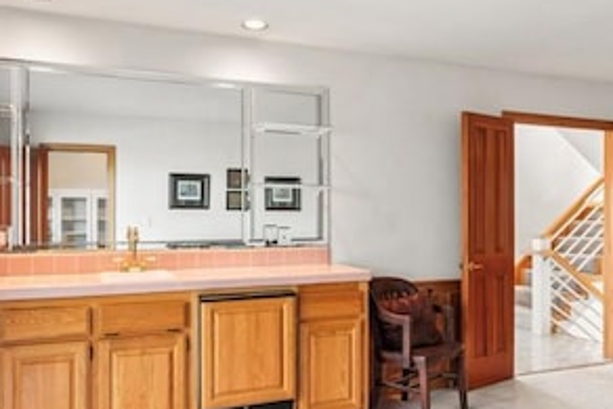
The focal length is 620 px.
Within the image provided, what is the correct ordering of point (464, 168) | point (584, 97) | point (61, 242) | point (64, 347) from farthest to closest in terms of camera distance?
point (584, 97), point (464, 168), point (61, 242), point (64, 347)

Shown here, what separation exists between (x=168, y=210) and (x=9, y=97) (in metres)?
1.06

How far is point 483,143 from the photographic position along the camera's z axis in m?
4.43

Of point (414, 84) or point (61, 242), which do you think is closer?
point (61, 242)

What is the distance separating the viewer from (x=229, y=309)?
331 centimetres

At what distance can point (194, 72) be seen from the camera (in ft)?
12.9

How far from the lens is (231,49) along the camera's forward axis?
13.2 feet

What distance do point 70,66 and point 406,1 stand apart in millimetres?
1935

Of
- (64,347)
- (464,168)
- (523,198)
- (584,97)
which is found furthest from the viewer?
(523,198)

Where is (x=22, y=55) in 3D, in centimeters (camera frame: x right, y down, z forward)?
(-155, -82, 357)

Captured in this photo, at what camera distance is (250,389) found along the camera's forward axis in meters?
3.37

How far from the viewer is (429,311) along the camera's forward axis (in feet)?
13.4

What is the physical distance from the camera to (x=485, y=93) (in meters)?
4.73

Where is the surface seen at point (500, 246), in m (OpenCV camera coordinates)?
(1.48, 0.32, 4.57)

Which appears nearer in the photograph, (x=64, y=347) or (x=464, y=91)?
(x=64, y=347)

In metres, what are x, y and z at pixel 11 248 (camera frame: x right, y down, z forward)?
(-1.60, 0.25, 3.53)

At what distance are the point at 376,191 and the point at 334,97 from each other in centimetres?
72

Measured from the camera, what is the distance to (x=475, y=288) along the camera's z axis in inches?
174

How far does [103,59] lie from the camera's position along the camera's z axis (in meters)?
3.74

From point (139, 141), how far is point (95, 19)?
74cm

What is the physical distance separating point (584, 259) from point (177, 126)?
517cm

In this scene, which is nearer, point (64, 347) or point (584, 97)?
point (64, 347)

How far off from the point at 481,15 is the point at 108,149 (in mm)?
2301
